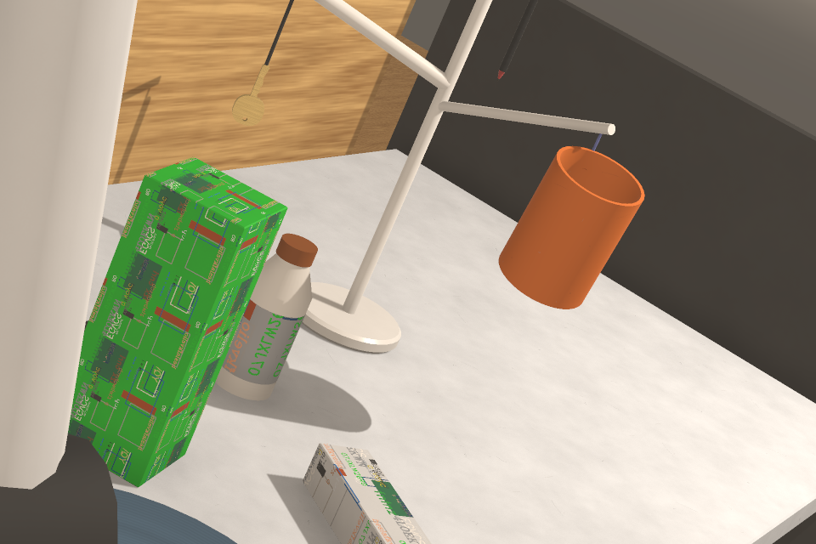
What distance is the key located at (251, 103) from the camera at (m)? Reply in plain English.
The key located at (251, 103) sits about 1.62 metres away.
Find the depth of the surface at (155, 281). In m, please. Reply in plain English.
Close to 1.28 metres.
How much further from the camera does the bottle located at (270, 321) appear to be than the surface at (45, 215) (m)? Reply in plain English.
About 0.66 metres.
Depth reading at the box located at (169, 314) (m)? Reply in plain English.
Its depth is about 1.28 metres.
